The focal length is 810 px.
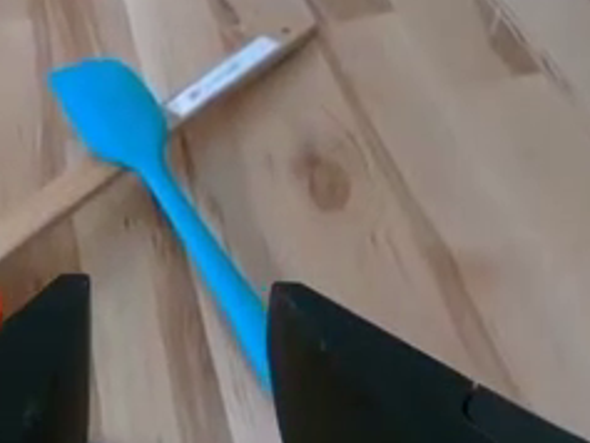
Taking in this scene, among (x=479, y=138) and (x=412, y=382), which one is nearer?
(x=412, y=382)

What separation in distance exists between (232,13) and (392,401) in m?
0.38

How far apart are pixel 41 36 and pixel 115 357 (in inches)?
8.33

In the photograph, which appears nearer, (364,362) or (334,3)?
(364,362)

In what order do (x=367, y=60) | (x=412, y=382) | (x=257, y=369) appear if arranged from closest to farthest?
(x=412, y=382)
(x=257, y=369)
(x=367, y=60)

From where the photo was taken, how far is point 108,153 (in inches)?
13.14

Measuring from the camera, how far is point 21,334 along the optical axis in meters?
0.08

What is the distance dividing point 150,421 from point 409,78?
8.13 inches

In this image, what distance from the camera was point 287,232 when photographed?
0.34 m

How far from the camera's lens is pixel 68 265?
13.05 inches

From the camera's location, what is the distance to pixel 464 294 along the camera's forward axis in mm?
325

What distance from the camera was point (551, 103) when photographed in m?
0.39

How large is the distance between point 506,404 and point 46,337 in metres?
0.04

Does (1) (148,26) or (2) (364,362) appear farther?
(1) (148,26)

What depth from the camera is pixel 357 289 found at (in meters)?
0.33

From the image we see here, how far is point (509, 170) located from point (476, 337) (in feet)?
0.27

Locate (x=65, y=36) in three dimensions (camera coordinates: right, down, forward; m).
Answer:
(-0.125, -0.103, 0.429)

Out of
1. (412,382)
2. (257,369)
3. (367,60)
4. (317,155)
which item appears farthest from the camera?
(367,60)

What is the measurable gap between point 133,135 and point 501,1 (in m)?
0.21

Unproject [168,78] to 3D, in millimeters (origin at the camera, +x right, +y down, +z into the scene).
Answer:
(-64, -72, 404)

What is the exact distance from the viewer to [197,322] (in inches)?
12.41

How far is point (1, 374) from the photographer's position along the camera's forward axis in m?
0.07

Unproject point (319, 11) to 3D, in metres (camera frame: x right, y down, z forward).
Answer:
(0.012, -0.111, 0.434)
